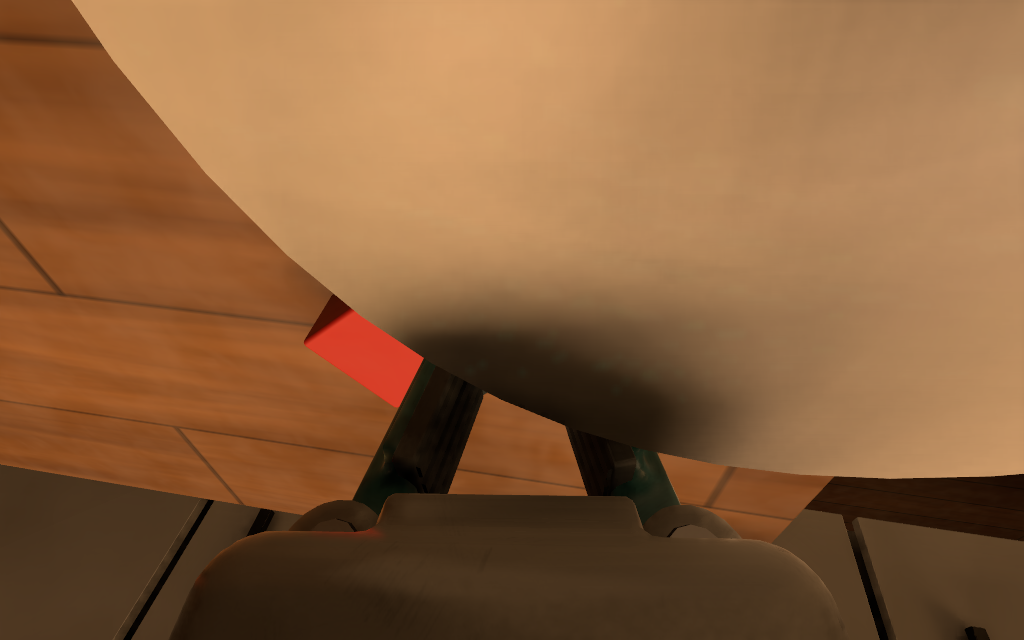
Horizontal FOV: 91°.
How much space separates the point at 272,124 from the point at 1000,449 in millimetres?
90

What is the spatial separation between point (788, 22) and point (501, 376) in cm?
5.0

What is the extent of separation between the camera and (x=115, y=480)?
43.1cm

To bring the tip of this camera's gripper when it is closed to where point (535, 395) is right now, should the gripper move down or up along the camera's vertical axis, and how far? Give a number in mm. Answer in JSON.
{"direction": "down", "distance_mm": 31}

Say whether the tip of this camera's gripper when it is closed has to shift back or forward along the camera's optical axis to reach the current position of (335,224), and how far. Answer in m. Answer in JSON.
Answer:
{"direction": "back", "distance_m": 0.081}

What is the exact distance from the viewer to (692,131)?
0.035 m

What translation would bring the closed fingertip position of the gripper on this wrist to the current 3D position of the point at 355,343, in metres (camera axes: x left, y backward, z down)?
(0.063, -0.058, 0.029)

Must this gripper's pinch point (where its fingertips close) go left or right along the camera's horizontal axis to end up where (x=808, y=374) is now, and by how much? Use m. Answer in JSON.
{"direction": "right", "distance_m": 0.029}

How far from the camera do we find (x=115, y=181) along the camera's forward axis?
7.67 inches

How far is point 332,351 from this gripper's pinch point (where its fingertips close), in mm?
103

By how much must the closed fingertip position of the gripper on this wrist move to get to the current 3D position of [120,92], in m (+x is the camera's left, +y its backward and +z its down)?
(0.133, -0.032, -0.055)

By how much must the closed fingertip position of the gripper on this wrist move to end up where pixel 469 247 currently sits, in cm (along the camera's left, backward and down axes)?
(0.7, 8.5, 1.3)

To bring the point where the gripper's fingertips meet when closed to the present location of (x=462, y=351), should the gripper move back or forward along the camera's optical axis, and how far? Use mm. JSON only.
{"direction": "back", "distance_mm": 69}

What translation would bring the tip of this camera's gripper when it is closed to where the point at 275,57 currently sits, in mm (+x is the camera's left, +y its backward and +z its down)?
(22, 94, -1)

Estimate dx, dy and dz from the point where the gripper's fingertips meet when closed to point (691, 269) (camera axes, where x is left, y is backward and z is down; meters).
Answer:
(-0.013, 0.090, 0.016)

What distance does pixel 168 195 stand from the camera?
7.69 inches

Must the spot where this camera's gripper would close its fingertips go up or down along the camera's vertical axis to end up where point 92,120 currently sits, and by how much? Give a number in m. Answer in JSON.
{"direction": "up", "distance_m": 0.050}

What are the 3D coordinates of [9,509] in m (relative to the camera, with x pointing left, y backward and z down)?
(0.896, -0.898, 0.338)

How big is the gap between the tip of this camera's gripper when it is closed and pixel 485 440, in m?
0.176
